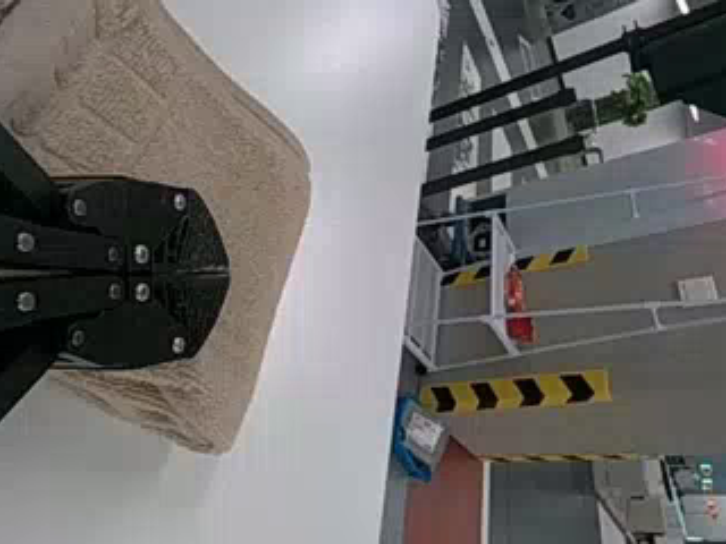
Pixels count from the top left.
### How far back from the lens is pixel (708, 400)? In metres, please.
1.73 metres

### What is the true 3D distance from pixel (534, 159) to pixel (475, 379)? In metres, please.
0.97 metres

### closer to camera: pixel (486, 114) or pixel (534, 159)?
pixel (534, 159)

